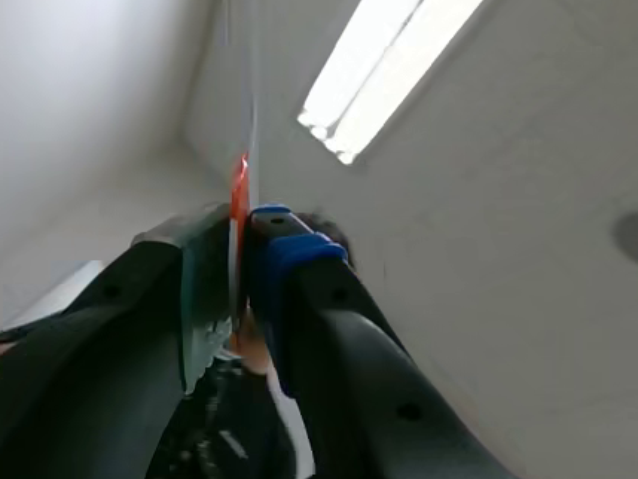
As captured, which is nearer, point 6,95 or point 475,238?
point 6,95

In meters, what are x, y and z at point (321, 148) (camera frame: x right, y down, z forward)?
(0.009, -0.317, 2.005)

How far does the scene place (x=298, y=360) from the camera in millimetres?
96

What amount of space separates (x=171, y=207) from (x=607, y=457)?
190.8 cm

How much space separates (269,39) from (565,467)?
1.92 m

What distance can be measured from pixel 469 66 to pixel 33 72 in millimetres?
1118

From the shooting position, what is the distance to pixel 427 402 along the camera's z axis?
2.70 inches

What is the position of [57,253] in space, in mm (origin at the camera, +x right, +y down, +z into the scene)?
(-1031, 56, 2255)

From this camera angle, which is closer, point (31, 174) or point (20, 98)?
point (20, 98)

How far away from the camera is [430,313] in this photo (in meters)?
2.20

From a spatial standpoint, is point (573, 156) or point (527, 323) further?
point (527, 323)

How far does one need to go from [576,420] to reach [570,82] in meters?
1.27

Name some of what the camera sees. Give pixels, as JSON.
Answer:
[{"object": "thin strip", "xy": [241, 185]}]

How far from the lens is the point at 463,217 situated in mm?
1776

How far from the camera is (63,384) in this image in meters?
0.07

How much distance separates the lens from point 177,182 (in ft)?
8.28

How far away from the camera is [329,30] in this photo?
1651 millimetres

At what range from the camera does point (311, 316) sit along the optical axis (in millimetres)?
89
